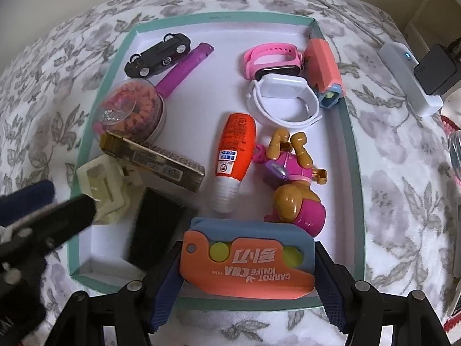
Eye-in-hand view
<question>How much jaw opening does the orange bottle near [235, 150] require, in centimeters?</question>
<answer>2.3 centimeters</answer>
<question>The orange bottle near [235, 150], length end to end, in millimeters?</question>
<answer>77 millimeters</answer>
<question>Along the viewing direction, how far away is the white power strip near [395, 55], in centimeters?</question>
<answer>18.7 centimeters</answer>
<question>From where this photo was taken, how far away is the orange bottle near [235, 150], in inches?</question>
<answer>5.9 inches</answer>
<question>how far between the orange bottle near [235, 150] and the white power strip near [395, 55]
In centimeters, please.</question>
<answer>26.6 centimeters</answer>
